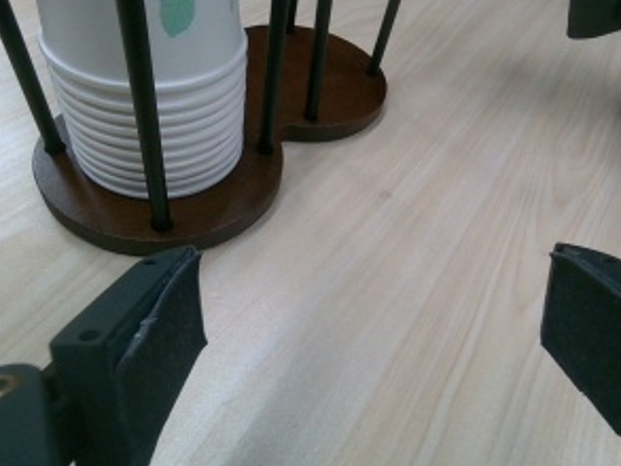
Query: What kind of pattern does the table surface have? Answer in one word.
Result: Woodgrain
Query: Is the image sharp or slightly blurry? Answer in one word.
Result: Blurry
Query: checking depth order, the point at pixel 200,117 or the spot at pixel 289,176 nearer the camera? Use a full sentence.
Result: Of the point at pixel 200,117 and the spot at pixel 289,176, the lower depth value goes to the point at pixel 200,117.
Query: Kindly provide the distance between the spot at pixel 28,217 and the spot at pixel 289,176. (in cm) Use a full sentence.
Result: From the spot at pixel 28,217 to the spot at pixel 289,176 it is 11.4 centimeters.
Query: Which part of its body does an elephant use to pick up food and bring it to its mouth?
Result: An elephant uses its trunk to pick up food.
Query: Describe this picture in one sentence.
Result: A stack of white cups sits in a dark brown wooden holder with thin dark rods, on a light wood-grain table, with black gripper fingers in the foreground.
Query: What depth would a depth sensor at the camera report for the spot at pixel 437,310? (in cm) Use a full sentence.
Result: The spot at pixel 437,310 sits 19.0 centimeters from the camera.
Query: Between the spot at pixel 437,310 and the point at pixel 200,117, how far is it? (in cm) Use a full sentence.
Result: As the crow flies, the point at pixel 200,117 to the spot at pixel 437,310 is 12.1 centimeters.
